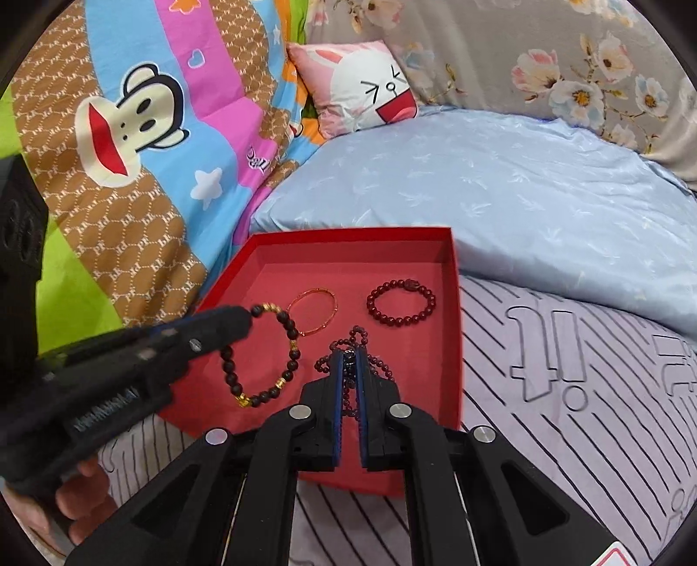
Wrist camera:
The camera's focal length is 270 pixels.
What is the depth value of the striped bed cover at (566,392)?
~0.158 m
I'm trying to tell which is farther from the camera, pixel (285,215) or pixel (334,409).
pixel (285,215)
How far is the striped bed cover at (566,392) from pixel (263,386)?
~0.265 m
